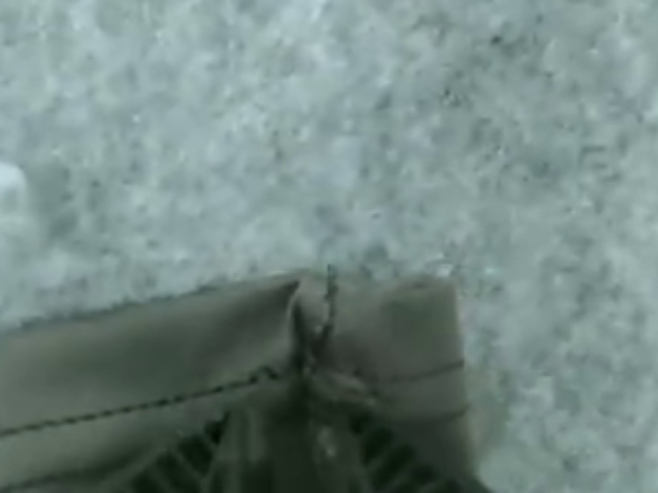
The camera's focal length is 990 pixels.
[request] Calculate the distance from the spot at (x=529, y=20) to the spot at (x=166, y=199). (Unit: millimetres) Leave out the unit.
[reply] 56
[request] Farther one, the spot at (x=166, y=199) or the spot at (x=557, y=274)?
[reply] spot at (x=557, y=274)
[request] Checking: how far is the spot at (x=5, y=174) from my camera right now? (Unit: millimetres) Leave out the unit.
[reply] 116
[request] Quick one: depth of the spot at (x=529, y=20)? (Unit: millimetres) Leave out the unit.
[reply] 138
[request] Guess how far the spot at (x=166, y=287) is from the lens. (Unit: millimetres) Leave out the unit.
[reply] 124
